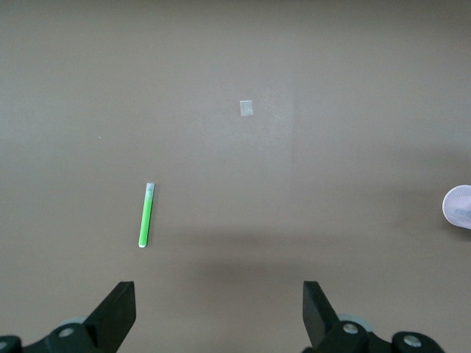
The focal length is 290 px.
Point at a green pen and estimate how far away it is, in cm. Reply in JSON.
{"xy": [149, 189], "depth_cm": 57.6}
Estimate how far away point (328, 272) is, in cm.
56.3
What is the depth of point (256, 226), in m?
0.569
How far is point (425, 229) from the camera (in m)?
0.548
